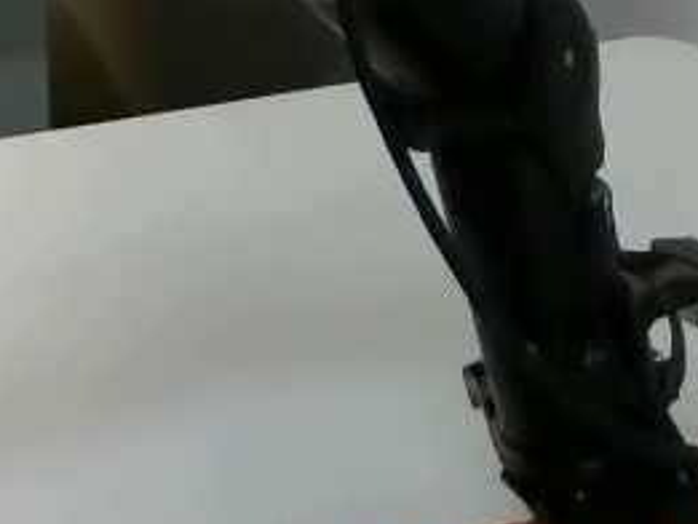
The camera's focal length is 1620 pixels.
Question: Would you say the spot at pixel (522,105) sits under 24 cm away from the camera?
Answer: no

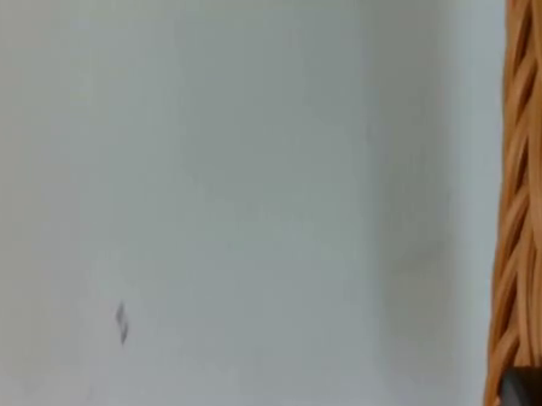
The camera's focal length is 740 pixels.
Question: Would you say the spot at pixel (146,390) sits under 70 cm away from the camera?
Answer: yes

